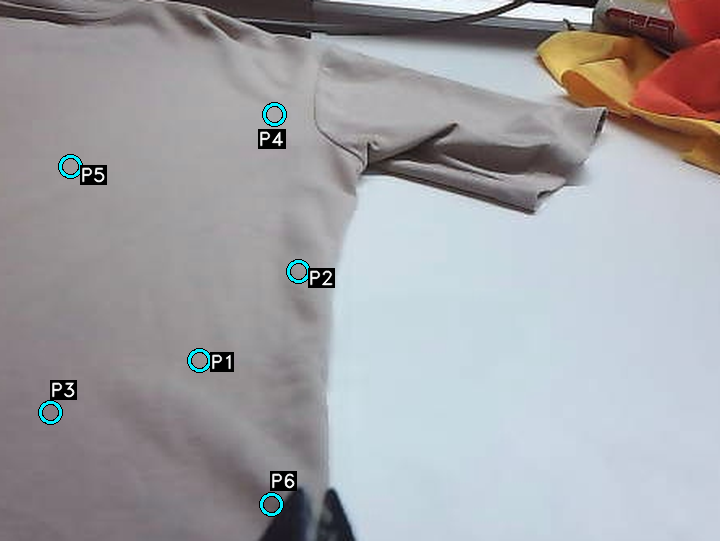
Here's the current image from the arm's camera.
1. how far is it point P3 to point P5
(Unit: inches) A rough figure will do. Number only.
8
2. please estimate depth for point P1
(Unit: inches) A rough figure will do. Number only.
13
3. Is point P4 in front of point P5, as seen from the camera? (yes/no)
No.
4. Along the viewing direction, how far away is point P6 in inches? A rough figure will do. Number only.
11
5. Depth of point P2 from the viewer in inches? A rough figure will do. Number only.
15
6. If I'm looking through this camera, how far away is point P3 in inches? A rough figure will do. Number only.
12
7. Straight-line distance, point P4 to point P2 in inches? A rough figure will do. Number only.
7
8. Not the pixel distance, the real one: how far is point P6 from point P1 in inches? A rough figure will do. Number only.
3
